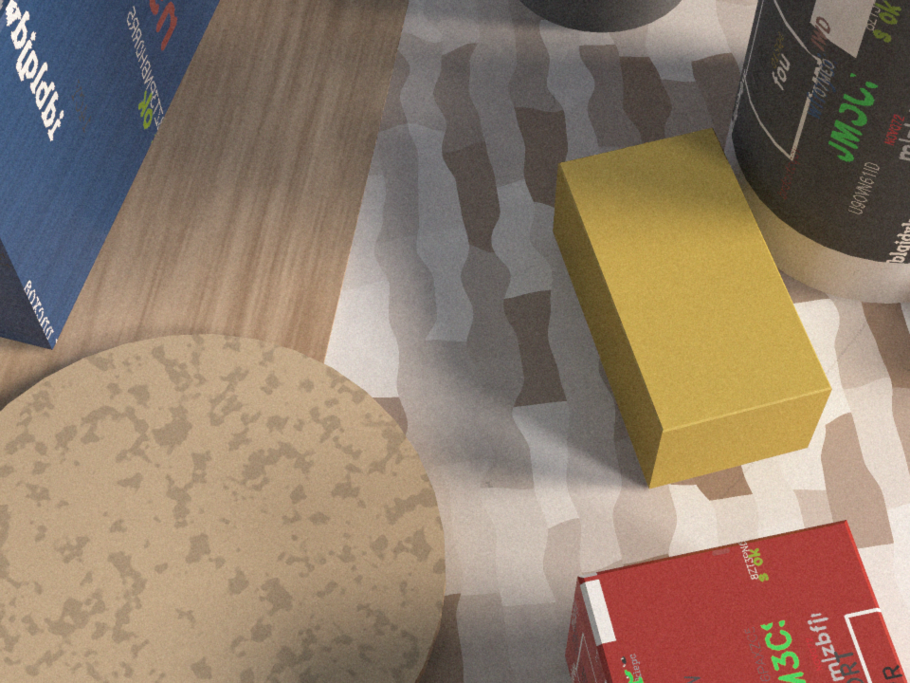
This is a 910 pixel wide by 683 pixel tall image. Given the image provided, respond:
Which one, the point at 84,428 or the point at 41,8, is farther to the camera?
the point at 84,428

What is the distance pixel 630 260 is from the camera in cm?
29.3

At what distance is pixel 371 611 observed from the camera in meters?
0.279

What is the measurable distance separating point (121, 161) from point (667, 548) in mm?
137

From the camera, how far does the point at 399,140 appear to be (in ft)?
1.111

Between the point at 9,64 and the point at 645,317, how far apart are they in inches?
4.77

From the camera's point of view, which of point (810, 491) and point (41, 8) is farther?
point (810, 491)

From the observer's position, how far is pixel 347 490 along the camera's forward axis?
0.955ft

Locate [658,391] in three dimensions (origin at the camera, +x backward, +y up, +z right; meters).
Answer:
(-0.279, -0.009, 0.037)

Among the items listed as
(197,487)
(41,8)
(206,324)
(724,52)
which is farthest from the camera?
(724,52)

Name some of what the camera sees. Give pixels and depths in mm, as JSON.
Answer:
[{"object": "block", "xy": [686, 308], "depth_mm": 288}]

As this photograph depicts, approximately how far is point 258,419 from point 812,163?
0.116 m

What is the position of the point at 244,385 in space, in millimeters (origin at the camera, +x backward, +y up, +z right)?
(-303, -9, -41)

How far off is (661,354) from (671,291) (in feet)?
0.045

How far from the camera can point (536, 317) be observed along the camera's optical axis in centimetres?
31.5

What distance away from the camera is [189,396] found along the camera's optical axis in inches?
11.87

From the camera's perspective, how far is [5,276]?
289 millimetres

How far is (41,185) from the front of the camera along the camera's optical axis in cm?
28.8
